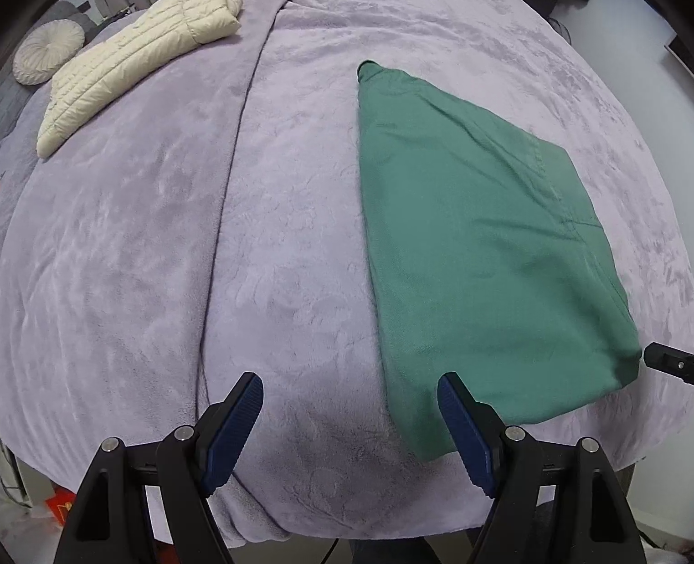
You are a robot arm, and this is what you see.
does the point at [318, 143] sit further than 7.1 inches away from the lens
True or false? True
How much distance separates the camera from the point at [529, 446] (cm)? 5.8 centimetres from the camera.
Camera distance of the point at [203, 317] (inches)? It's about 8.1 inches away.
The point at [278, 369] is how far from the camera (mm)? Roughly 198 millimetres from the viewpoint.
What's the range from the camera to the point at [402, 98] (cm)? 21.6 centimetres.
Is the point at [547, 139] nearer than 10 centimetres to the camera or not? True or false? False
